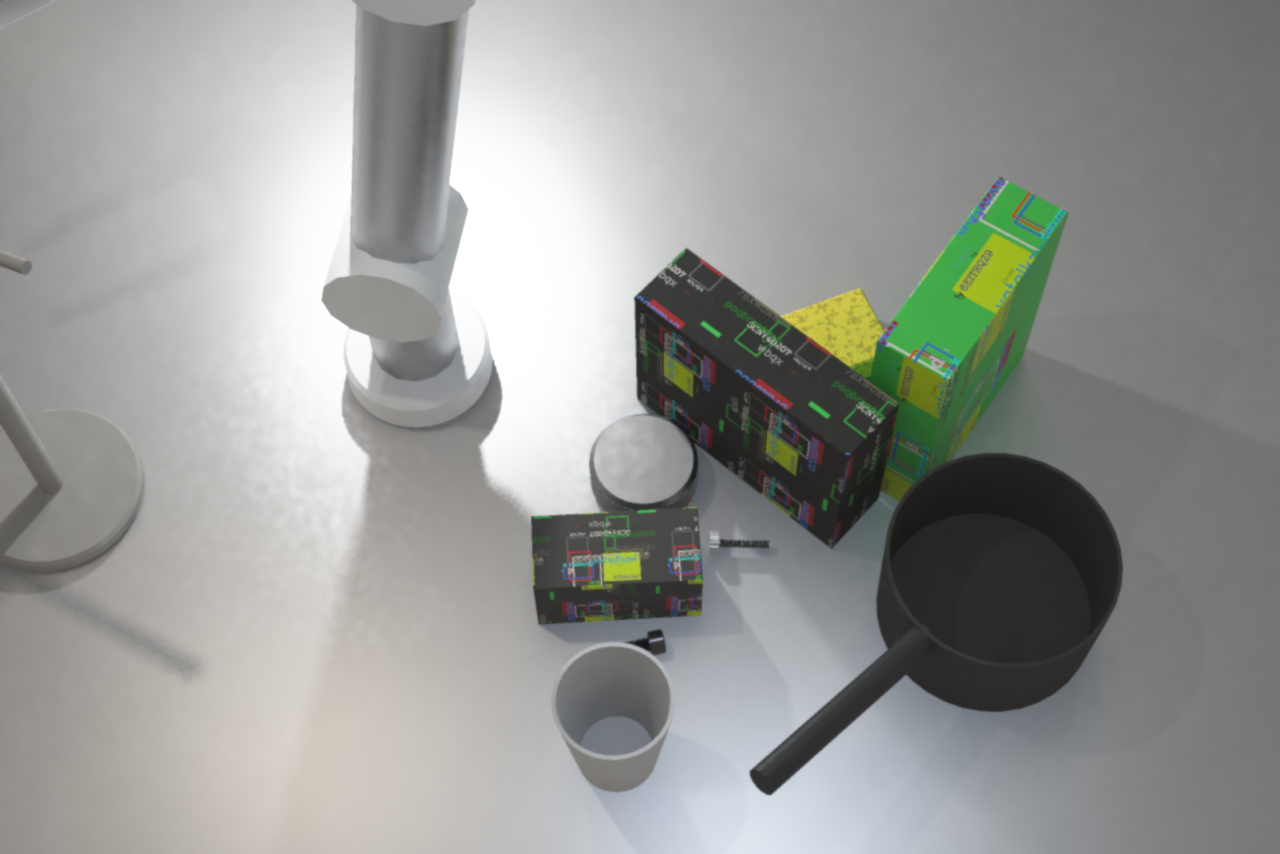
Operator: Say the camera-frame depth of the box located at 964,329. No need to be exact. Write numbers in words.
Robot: one hundred thirty-six centimetres
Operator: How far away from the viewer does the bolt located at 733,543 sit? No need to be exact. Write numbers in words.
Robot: one hundred forty-nine centimetres
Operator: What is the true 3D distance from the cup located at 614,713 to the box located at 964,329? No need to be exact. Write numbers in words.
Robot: thirty-eight centimetres
